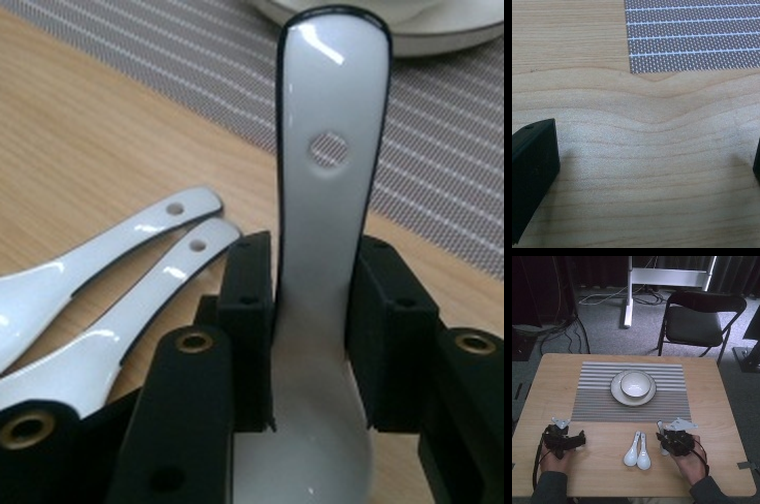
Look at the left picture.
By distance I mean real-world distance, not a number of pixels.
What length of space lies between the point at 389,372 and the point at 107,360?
107 mm

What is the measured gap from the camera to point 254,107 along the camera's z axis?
0.223 m

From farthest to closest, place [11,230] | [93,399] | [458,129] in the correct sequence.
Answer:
[458,129] → [11,230] → [93,399]

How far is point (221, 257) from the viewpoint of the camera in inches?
7.10

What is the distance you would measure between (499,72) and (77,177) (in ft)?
0.706

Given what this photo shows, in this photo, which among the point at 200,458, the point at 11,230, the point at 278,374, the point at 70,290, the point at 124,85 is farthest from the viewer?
the point at 124,85

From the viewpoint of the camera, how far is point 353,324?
0.091 meters

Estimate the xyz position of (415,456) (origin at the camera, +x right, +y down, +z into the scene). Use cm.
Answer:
(5.1, 6.4, 14.0)

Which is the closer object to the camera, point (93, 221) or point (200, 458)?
point (200, 458)

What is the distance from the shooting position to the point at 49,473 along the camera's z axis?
0.051 m

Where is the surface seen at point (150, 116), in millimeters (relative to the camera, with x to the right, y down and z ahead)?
(-49, -66, 222)

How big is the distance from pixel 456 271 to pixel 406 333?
4.48 inches

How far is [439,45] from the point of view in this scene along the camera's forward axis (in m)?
0.212

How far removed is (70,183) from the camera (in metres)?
0.203

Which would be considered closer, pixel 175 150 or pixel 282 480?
pixel 282 480

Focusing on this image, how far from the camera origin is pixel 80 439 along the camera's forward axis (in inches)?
2.34

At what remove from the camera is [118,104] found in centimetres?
22.8

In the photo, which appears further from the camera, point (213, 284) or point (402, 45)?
point (402, 45)

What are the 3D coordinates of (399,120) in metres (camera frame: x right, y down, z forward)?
(0.071, -0.063, 0.216)

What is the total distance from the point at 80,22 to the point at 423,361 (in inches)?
10.68

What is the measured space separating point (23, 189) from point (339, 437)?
0.171 m

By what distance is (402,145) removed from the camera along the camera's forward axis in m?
0.208

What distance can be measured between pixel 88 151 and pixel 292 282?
0.513 ft
